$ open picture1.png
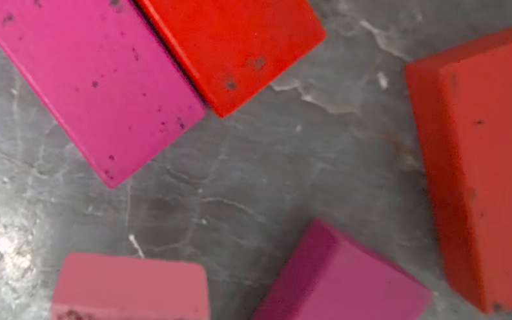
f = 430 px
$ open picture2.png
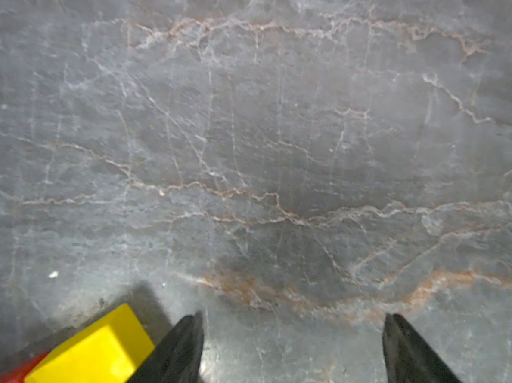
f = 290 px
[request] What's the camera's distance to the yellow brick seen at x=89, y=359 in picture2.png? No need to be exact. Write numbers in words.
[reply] one hundred six millimetres
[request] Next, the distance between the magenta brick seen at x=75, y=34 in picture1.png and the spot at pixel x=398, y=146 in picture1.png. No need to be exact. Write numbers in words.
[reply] eighty-nine millimetres
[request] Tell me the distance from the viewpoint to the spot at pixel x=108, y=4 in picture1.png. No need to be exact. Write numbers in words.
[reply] eighty-seven millimetres
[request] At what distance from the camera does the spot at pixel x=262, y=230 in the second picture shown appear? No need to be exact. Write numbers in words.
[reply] one hundred fifteen millimetres
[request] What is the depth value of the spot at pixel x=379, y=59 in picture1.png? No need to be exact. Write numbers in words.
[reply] one hundred twenty-four millimetres
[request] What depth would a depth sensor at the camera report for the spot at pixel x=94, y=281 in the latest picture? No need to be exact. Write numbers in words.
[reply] one hundred eighteen millimetres
